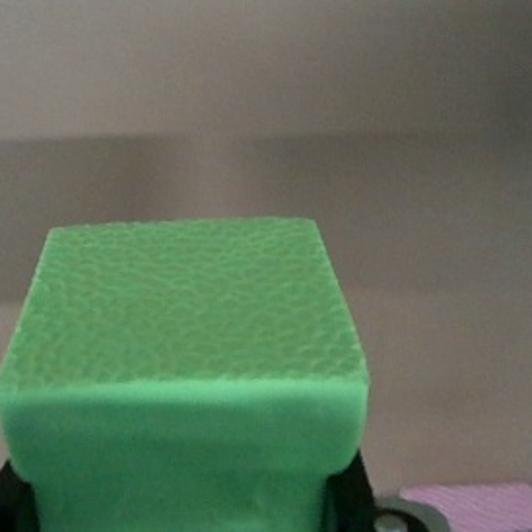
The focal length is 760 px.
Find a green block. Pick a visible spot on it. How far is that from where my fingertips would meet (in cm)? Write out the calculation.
Where the fingertips would meet: pixel (191, 479), depth ≈ 16.4 cm
Green block: pixel (183, 379), depth ≈ 12.3 cm
Forward = object depth − fingertip depth = 12.3 − 16.4 = -4.1 cm
Right of the fingertips ≈ 0.1 cm
Down from the fingertips ≈ -3.2 cm
Straight-line distance = √(forward² + right² + down²) = √((-4.1)² + 0.1² + (-3.2)²) = 5.2 cm
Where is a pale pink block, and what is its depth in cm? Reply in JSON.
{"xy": [480, 511], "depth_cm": 35.4}
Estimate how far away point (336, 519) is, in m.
0.123
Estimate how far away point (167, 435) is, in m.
0.124
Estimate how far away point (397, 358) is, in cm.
30.0
